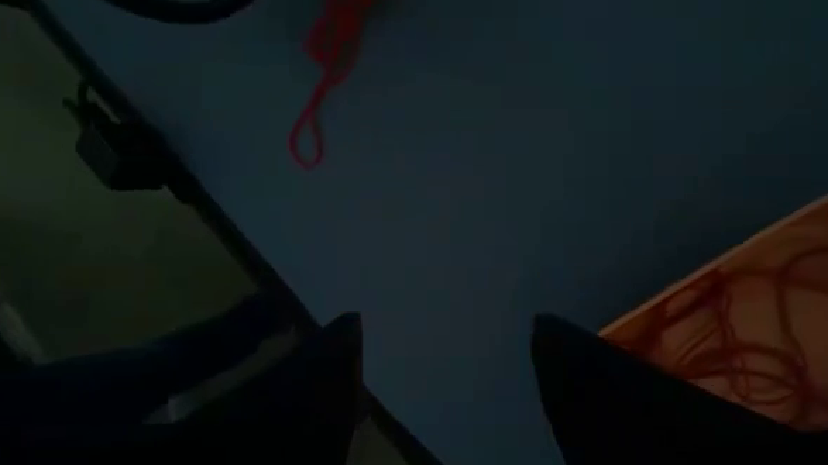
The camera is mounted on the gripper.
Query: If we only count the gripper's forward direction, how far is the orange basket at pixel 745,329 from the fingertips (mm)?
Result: 94
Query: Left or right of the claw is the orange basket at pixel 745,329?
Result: right
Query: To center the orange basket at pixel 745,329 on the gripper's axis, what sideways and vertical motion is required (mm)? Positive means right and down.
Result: (149, 54)
